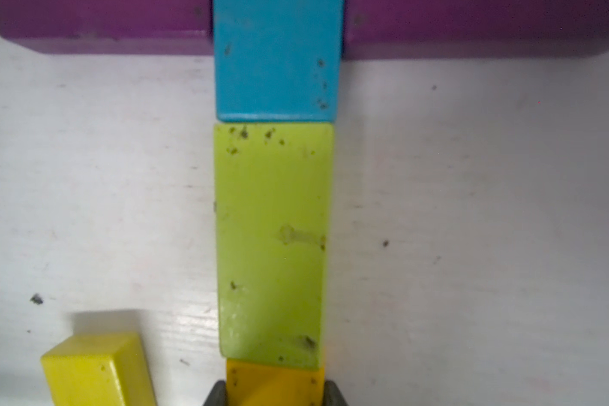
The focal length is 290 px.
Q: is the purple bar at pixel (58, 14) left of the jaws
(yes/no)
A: Yes.
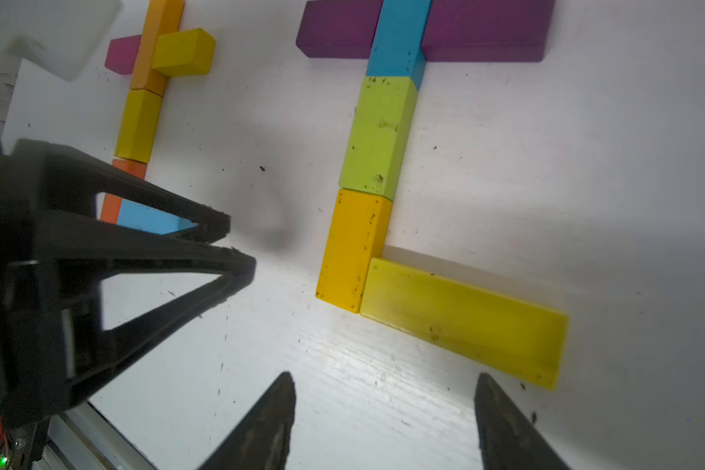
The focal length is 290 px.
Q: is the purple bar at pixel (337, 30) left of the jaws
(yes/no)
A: Yes.
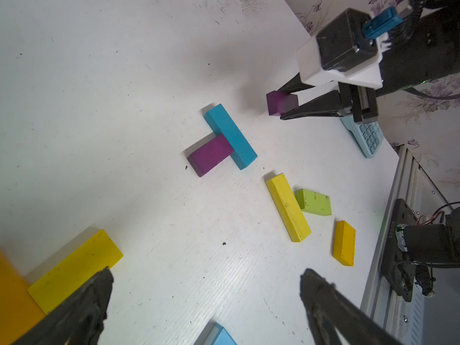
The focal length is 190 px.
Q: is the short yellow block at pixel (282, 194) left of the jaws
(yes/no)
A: No.
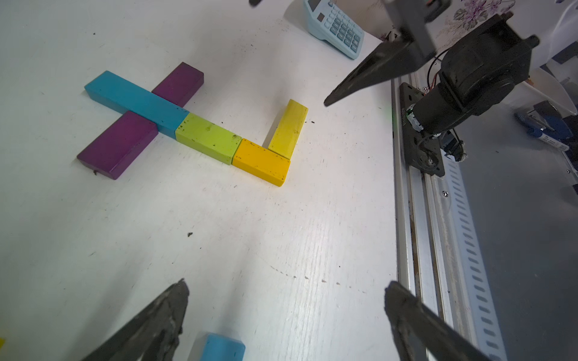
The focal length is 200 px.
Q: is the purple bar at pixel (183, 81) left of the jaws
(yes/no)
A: Yes.
